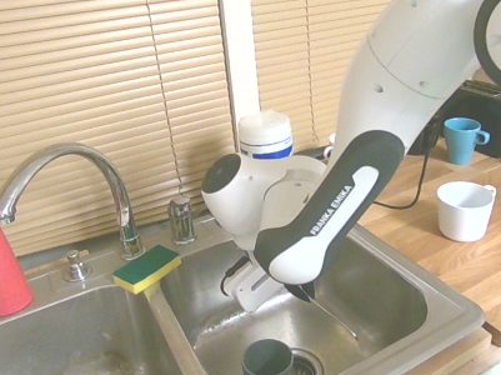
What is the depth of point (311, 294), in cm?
88.3
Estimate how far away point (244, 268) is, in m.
0.775
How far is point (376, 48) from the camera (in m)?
0.496
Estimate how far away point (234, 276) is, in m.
0.771
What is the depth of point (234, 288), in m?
0.766
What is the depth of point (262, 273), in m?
0.782
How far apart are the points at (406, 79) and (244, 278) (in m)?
0.427
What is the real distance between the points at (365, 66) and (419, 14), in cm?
7.6
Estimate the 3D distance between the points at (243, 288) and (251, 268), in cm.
3.3
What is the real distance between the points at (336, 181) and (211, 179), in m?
0.218
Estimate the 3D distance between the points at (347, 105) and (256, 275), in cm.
36.4
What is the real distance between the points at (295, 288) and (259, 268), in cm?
11.1
